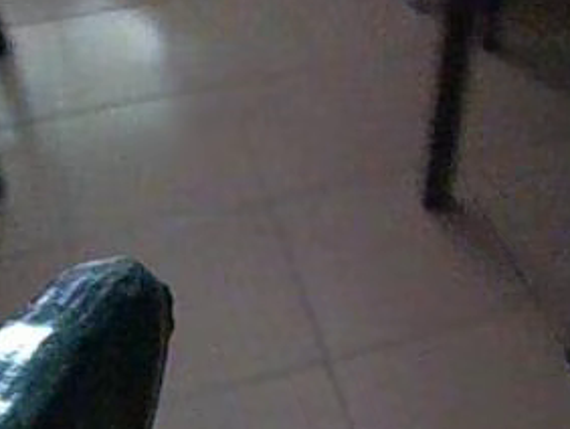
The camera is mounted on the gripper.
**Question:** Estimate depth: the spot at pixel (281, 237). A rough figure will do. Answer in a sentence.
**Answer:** The range from the camera to the spot at pixel (281, 237) is 109 cm.

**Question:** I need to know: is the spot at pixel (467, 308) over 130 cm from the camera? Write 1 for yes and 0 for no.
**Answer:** 0

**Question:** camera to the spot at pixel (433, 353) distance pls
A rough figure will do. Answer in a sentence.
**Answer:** Measured from the camera, the spot at pixel (433, 353) is 96 cm away.

